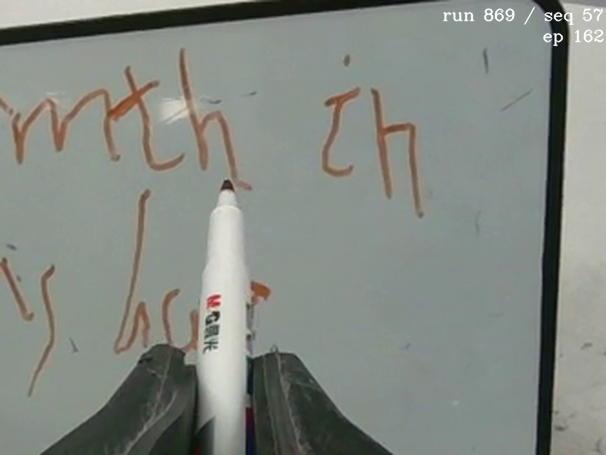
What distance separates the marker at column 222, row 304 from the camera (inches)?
5.7
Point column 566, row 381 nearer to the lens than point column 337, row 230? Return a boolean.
false
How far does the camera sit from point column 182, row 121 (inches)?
11.1
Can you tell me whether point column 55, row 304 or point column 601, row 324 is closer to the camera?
point column 55, row 304
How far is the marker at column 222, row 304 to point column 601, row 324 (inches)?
12.8
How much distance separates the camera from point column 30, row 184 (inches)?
11.5
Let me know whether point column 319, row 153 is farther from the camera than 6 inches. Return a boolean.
true
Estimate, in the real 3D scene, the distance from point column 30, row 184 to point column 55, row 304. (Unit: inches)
2.0
